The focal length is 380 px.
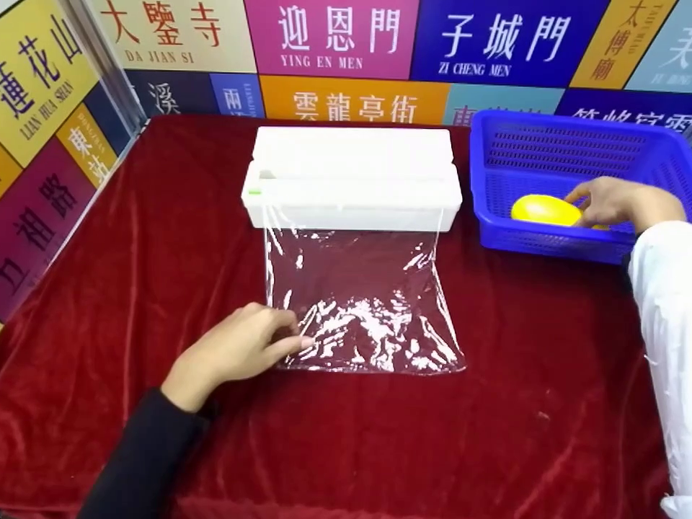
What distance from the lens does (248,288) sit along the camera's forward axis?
1.914 feet

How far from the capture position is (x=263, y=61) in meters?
0.752

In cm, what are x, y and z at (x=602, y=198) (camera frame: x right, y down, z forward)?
(34.3, -8.2, 50.7)

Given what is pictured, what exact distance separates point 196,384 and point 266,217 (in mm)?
270

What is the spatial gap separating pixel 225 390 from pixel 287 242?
0.729 ft

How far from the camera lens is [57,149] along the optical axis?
2.218 ft

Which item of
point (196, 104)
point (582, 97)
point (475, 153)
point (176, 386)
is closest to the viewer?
point (176, 386)

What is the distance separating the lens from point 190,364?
15.62 inches

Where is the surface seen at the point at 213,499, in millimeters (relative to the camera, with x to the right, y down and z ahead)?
(-148, 268, 423)

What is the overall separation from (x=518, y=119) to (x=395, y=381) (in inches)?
19.96

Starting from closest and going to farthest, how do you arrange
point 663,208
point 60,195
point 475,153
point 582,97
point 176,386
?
1. point 176,386
2. point 663,208
3. point 475,153
4. point 60,195
5. point 582,97

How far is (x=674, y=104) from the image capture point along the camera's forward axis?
760 mm

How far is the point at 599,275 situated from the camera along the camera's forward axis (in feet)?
1.939

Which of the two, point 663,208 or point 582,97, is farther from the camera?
point 582,97

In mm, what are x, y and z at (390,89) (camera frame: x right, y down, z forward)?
(91, -342, 772)

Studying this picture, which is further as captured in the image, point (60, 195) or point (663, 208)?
point (60, 195)

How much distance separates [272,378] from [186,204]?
0.361 meters

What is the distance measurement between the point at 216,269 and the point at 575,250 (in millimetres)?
549

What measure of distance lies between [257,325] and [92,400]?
0.255 metres

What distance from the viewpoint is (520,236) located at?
1.835ft

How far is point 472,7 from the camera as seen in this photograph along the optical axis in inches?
25.42

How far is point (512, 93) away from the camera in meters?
0.760
